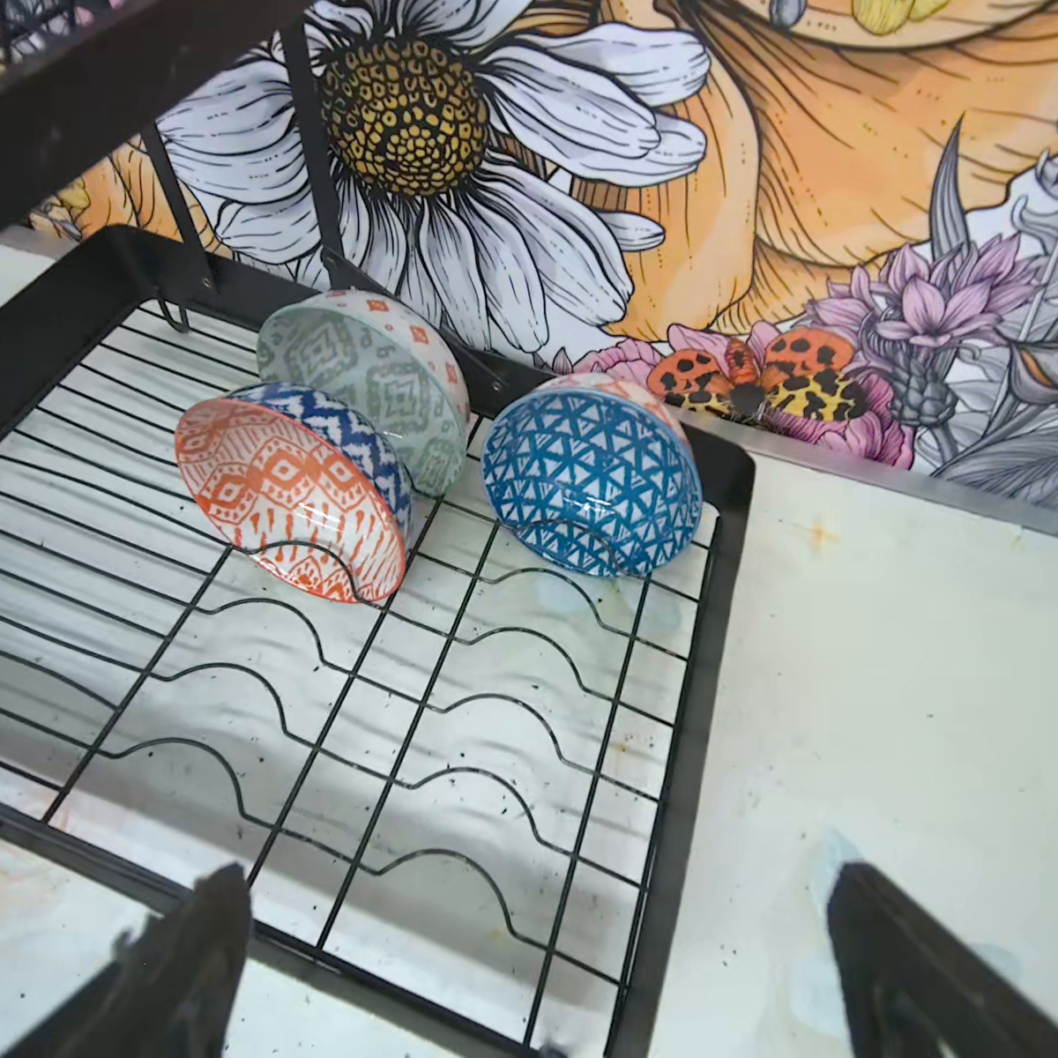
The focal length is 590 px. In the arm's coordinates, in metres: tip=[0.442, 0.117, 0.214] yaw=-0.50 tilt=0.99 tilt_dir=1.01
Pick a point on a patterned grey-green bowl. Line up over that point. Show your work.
Patterned grey-green bowl: pixel (345, 343)
Where the gripper would land: (492, 917)
Offset right in the picture ~ -0.082 m
Offset up in the picture ~ 0.224 m
Picture right, in the arm's axes = (cos(yaw), sin(yaw)) = (cos(-0.50), sin(-0.50)) = (0.878, -0.479)
Picture up, in the arm's axes = (-sin(yaw), cos(yaw)) = (0.479, 0.878)
Move = offset right * picture right + offset up * picture up = -0.082 * (0.878, -0.479) + 0.224 * (0.479, 0.878) = (0.035, 0.236) m
Goal = tip + move = (0.442, 0.117) + (0.035, 0.236) = (0.477, 0.353) m
Length of the move = sqrt(0.035**2 + 0.236**2) = 0.239 m
Already lined up (within 0.02 m)? 0.239 >= 0.02, so no
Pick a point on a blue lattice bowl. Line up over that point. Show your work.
Blue lattice bowl: pixel (592, 479)
Where the gripper would land: (492, 917)
Offset right in the picture ~ 0.050 m
Offset up in the picture ~ 0.213 m
Picture right, in the arm's axes = (cos(yaw), sin(yaw)) = (cos(-0.50), sin(-0.50)) = (0.878, -0.479)
Picture up, in the arm's axes = (-sin(yaw), cos(yaw)) = (0.479, 0.878)
Move = offset right * picture right + offset up * picture up = 0.050 * (0.878, -0.479) + 0.213 * (0.479, 0.878) = (0.146, 0.163) m
Goal = tip + move = (0.442, 0.117) + (0.146, 0.163) = (0.588, 0.280) m
Length of the move = sqrt(0.146**2 + 0.163**2) = 0.219 m
Already lined up (within 0.02 m)? 0.219 >= 0.02, so no
